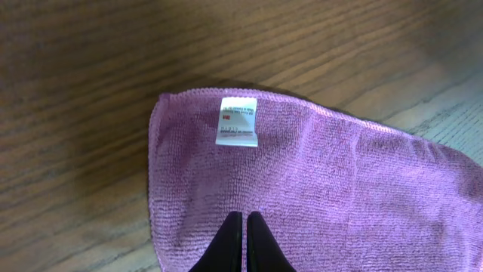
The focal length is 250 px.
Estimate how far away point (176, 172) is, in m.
0.128
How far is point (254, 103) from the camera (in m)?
0.139
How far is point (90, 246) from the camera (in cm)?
11.7
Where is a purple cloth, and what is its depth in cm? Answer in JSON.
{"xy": [364, 193], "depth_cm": 16.6}
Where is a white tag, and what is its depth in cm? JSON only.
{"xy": [235, 134], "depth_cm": 13.6}
